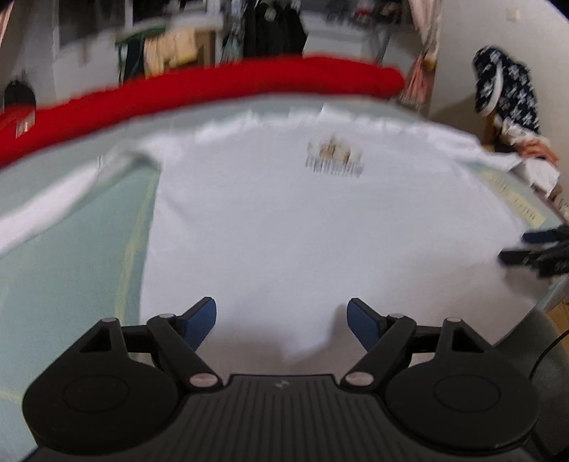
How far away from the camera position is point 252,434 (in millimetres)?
42

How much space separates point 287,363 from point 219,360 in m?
0.038

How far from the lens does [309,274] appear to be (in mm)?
187

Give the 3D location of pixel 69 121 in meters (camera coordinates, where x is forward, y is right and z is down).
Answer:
(0.527, -0.627, -0.347)

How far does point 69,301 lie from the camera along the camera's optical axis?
15.5 centimetres

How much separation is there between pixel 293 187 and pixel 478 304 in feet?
0.705

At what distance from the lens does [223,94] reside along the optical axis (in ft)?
2.189

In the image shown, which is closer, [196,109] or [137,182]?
[137,182]

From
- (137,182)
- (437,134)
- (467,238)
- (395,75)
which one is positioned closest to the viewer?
(467,238)

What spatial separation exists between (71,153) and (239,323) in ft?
2.055

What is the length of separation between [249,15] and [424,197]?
5.606 ft

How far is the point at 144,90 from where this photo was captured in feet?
1.976

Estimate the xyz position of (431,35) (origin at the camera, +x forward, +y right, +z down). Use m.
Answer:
(1.246, 1.083, -1.481)

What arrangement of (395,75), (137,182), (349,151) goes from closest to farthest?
(137,182) < (349,151) < (395,75)

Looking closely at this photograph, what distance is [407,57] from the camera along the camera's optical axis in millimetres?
1650

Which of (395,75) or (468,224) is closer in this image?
(468,224)

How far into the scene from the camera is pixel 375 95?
832mm

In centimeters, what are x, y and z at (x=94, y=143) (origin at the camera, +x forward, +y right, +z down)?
(49.8, -46.4, -23.6)

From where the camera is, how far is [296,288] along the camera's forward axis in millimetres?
178

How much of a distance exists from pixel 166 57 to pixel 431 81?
1.894 metres

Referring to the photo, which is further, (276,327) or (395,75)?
(395,75)

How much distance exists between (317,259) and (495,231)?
0.235 metres

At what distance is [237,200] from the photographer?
0.256 metres
